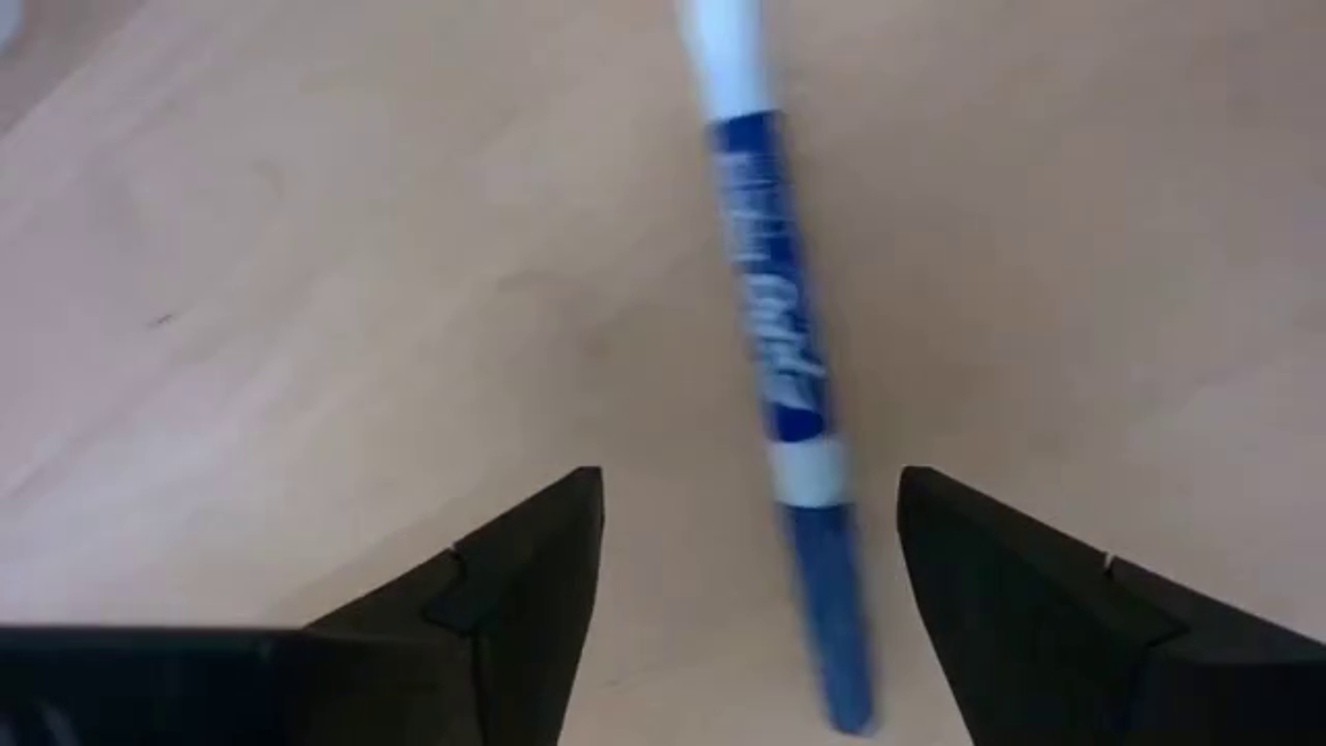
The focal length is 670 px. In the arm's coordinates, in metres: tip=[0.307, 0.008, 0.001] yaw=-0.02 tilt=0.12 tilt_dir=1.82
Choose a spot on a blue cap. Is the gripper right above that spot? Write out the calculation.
Blue cap: at (833, 618)
Spot straight below the gripper: (727, 472)
Error right in the image: about 0.017 m
Error up in the image: about -0.023 m
Image right, in the arm's axes = (cos(yaw), sin(yaw)) = (cos(-0.02), sin(-0.02)) = (1.000, -0.020)
Image up, in the arm's axes = (-sin(yaw), cos(yaw)) = (0.020, 1.000)
Move = error right * image right + error up * image up = 0.017 * (1.000, -0.020) + (-0.023) * (0.020, 1.000) = (0.017, -0.023) m
Goal = tip + move = (0.307, 0.008) + (0.017, -0.023) = (0.324, -0.015) m
Length of the move = sqrt(0.017^2 + (-0.023)^2) = 0.029 m
Lined up (within 0.02 m)? 0.029 >= 0.02, so no
